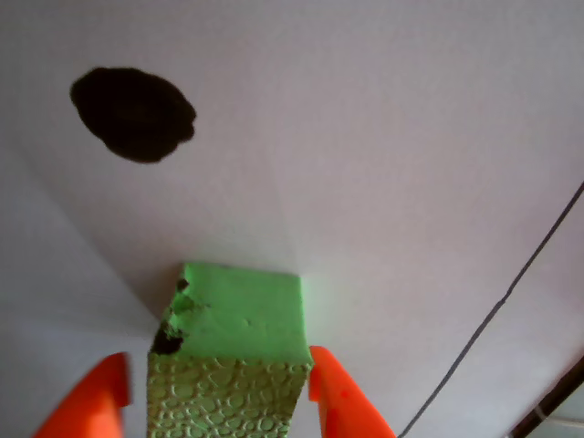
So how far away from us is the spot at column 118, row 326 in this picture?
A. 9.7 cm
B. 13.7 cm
A
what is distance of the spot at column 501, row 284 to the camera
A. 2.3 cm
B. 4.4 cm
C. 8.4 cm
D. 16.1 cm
C
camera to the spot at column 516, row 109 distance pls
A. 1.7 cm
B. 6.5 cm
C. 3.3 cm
B
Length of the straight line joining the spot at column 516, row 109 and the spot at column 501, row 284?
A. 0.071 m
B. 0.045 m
B
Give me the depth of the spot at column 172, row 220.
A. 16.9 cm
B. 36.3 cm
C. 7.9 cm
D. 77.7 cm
C
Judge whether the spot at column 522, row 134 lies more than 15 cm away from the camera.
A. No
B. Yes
A
